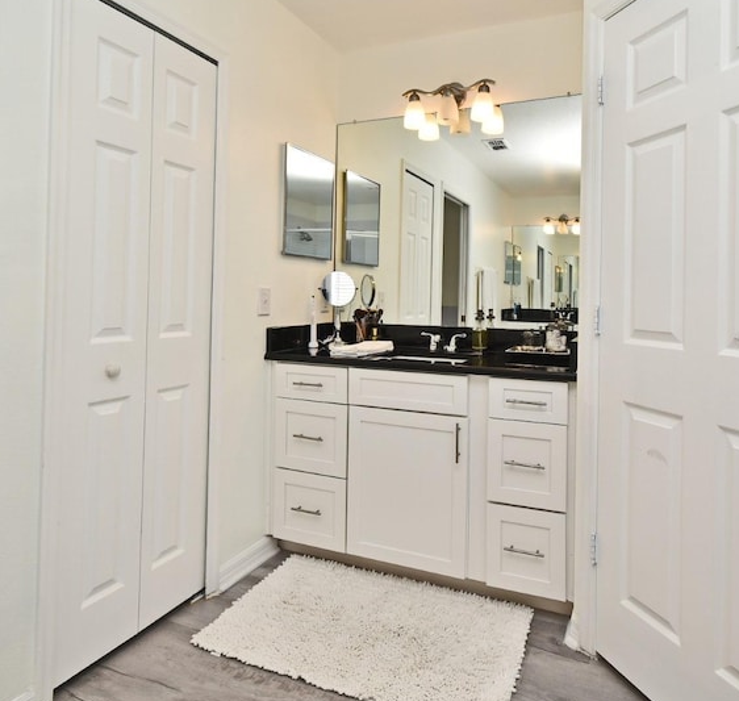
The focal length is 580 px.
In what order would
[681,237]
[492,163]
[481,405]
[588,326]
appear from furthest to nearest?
[492,163] → [481,405] → [588,326] → [681,237]

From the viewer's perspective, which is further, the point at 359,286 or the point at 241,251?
the point at 359,286

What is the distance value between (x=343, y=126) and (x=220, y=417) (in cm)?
171

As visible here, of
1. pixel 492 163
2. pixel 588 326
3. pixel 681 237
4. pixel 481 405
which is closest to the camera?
pixel 681 237

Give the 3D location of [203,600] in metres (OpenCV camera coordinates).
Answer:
(-0.63, 0.94, 2.23)

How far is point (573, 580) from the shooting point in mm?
2024

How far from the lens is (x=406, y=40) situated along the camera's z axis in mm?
2861

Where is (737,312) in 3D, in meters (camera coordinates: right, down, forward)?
(0.89, -0.09, 1.39)

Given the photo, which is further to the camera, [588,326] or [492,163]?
[492,163]

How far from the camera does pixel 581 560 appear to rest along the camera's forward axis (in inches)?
75.1

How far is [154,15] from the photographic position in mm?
1877

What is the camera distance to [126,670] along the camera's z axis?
71.0 inches

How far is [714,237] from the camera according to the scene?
1438mm

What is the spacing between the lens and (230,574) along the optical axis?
2368 mm

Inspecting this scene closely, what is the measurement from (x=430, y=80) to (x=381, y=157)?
435 mm

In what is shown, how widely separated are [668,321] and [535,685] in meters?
1.14

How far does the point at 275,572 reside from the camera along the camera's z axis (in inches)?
95.9

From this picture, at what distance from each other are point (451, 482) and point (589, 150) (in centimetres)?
128

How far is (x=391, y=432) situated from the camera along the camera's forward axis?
2.35m

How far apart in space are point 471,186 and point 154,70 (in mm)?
1515

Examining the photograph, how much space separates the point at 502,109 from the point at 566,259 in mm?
771

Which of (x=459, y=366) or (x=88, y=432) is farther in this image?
(x=459, y=366)

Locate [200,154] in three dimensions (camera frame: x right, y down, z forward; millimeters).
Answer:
(-616, -716, 2113)
